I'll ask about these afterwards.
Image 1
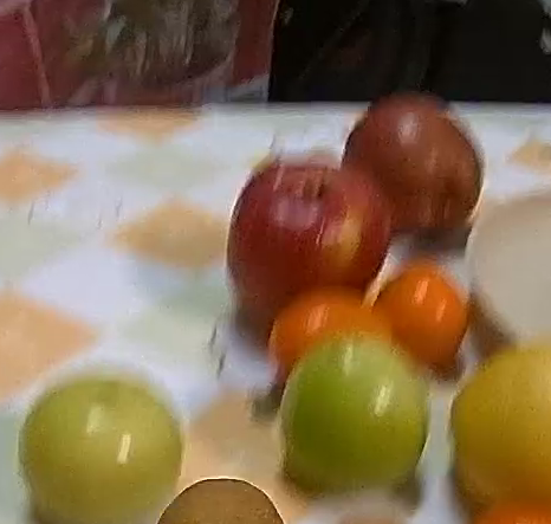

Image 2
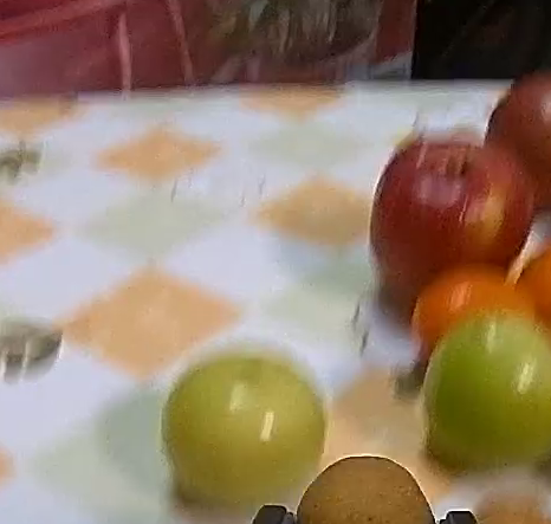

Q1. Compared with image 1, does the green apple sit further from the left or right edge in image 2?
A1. left

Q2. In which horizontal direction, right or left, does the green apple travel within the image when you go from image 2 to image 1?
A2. left

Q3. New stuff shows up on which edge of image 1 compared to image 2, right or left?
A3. right

